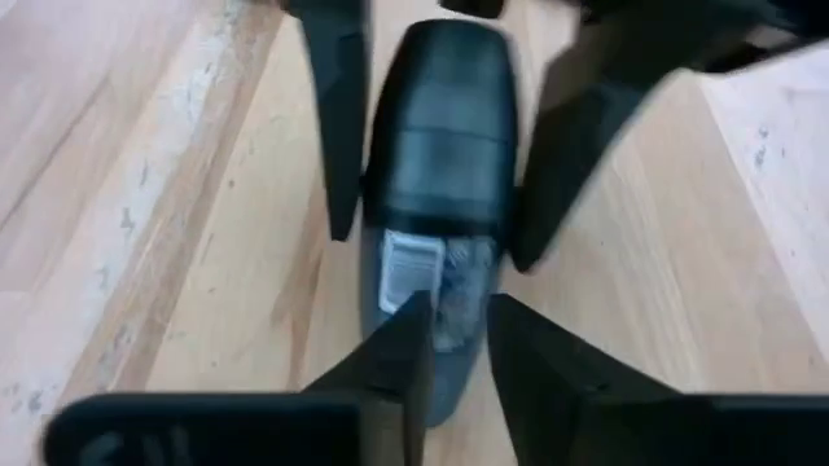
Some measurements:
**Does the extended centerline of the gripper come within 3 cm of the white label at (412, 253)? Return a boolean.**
True

